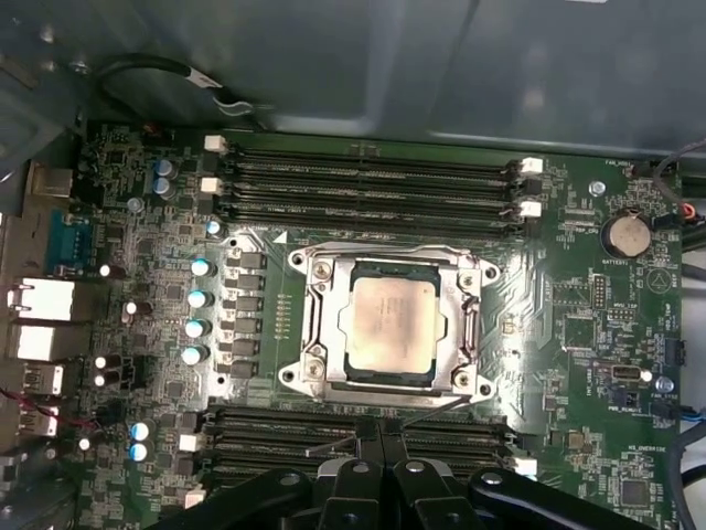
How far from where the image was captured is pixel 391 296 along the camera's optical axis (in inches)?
8.03

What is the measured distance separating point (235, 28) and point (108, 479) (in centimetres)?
20.3

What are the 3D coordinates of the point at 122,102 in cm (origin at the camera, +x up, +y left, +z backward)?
(7.1, 9.7, -18.5)

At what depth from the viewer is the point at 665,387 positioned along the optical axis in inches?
8.18

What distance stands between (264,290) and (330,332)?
0.038m

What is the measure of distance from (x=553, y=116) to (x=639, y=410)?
0.145 metres

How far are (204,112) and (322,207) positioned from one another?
7.1 centimetres

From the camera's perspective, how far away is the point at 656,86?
0.157 m

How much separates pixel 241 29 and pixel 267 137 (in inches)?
2.86

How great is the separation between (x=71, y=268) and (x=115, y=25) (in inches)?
4.56

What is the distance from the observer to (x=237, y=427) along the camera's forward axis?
0.204m

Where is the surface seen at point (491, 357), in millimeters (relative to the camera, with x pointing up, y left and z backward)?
(-42, -68, -210)

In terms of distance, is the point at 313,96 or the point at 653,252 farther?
the point at 653,252

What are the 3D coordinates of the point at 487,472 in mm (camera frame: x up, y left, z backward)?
(-51, -35, -110)

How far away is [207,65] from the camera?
0.169m

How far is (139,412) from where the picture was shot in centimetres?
20.6

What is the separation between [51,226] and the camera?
0.201m

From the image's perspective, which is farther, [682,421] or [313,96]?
[682,421]

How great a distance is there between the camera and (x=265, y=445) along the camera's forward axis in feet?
0.667

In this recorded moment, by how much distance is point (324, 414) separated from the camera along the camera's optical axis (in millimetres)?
206
